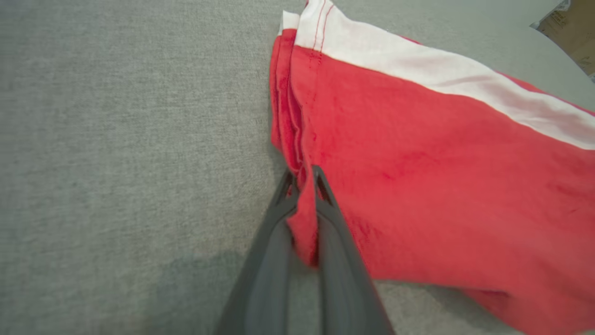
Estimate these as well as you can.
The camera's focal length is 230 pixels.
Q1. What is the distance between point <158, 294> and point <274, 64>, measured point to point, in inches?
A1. 4.8 inches

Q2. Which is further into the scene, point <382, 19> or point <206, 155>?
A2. point <382, 19>

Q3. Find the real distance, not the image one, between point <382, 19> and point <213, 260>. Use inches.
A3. 9.0 inches

